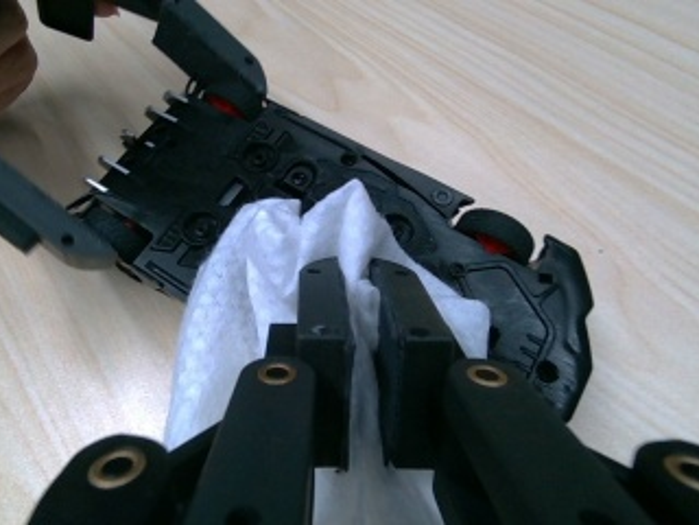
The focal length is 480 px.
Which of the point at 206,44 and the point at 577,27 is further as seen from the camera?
the point at 577,27

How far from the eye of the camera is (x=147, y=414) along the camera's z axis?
0.437 ft

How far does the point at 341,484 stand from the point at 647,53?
221 millimetres

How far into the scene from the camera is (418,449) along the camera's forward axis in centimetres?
7.5

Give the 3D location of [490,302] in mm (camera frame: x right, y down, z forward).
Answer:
(28, 8, 100)

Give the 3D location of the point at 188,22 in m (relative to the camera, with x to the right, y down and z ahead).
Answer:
(-0.049, -0.072, 0.139)

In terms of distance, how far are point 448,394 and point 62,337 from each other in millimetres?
135

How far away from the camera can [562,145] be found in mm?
184

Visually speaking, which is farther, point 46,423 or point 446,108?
point 446,108

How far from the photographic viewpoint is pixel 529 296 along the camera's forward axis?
0.10 metres

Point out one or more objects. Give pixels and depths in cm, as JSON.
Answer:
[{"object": "white wipe", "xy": [247, 285], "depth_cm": 9.4}]

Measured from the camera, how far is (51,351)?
0.14 metres

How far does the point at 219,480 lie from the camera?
4.8cm

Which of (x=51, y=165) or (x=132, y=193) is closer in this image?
(x=132, y=193)

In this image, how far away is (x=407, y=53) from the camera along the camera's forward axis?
221 mm

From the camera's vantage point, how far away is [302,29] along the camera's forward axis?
237mm

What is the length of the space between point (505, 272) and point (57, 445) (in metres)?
0.13
